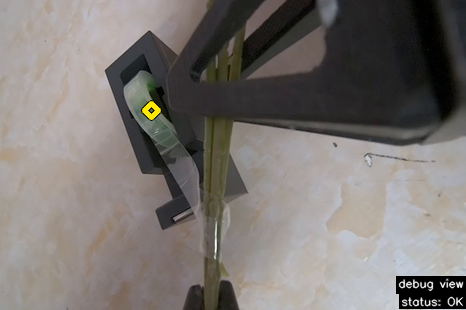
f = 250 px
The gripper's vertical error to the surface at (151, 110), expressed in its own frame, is 0.049 m up.
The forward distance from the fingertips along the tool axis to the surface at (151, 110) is 0.075 m.
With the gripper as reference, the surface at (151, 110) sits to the left.
